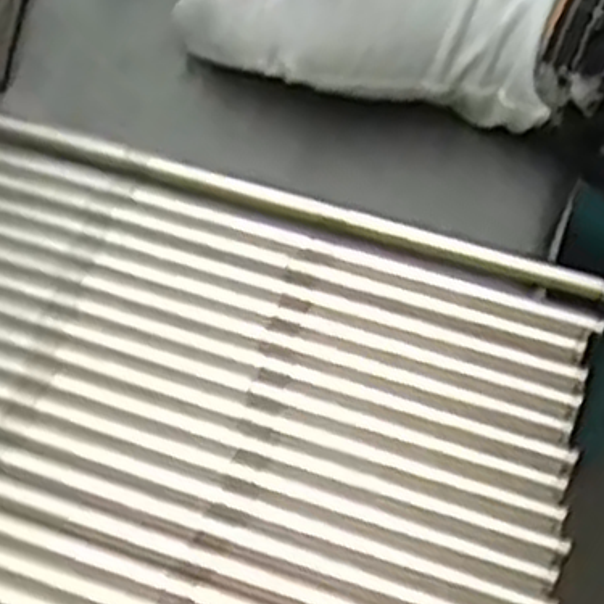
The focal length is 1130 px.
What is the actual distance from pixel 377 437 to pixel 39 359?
0.09m

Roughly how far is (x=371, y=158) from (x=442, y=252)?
0.04 meters

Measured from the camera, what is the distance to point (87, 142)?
13.56 inches

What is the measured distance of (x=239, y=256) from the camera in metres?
0.32

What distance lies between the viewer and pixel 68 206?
0.33 m

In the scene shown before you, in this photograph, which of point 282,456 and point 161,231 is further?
point 161,231

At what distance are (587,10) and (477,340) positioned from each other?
9.4 centimetres

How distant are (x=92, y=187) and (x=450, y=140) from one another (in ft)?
0.35

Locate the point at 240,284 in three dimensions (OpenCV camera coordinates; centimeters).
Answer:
(-1.7, -0.5, 31.5)

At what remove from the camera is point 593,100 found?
12.10 inches

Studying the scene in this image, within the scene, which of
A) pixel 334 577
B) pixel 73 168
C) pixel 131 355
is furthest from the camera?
pixel 73 168

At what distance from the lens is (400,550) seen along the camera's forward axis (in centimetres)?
27.2

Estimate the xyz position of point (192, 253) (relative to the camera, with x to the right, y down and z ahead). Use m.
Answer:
(-0.031, -0.014, 0.320)

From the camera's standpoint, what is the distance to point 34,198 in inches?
13.05

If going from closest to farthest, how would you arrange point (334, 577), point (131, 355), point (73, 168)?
point (334, 577) < point (131, 355) < point (73, 168)

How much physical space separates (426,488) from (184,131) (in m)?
0.14

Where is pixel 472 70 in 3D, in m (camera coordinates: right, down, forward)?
(0.047, -0.064, 0.321)

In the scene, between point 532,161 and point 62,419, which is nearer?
point 62,419

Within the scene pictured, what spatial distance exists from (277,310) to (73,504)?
7.7cm

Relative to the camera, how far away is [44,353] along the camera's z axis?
0.988ft

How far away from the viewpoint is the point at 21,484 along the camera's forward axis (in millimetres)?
281

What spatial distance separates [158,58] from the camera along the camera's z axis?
0.36 metres
